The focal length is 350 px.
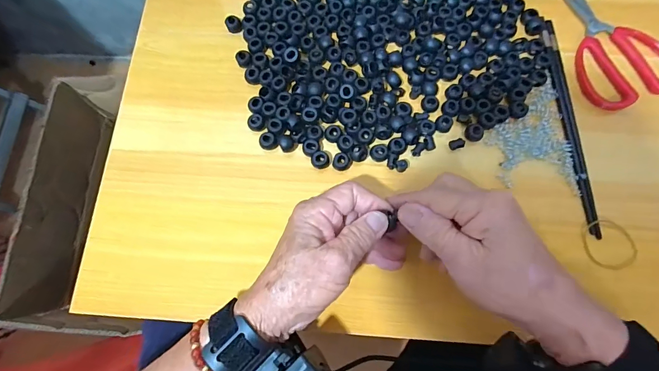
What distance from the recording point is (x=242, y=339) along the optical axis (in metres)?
0.231

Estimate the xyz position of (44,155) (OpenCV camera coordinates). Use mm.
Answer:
(-493, -53, 594)

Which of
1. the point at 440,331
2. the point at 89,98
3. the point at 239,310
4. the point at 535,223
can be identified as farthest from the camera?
the point at 89,98

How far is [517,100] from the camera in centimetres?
35.2

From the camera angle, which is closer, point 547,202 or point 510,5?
point 547,202

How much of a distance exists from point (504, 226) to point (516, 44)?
9.55 inches

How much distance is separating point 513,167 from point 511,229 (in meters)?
0.139

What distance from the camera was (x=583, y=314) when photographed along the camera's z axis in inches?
8.18

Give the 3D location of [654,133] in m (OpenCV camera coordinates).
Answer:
(0.329, -0.052, 0.354)

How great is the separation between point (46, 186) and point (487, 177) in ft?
2.298

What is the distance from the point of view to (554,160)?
34.5cm

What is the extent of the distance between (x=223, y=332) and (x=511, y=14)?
419 millimetres

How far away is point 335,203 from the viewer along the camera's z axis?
0.895 ft

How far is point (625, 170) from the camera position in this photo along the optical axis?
35.2 centimetres

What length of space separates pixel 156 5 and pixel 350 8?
0.217 m

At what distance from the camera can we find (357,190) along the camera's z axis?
285 mm

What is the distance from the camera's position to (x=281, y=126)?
1.121ft

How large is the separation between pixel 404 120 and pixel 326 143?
3.23 inches

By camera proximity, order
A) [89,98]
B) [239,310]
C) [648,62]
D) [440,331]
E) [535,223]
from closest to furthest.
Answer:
[239,310] → [440,331] → [535,223] → [648,62] → [89,98]

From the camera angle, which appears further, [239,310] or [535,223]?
[535,223]

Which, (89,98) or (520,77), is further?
(89,98)

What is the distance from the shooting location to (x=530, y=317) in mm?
210

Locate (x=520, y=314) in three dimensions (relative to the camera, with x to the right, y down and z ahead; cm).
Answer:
(11.6, 7.8, 21.2)
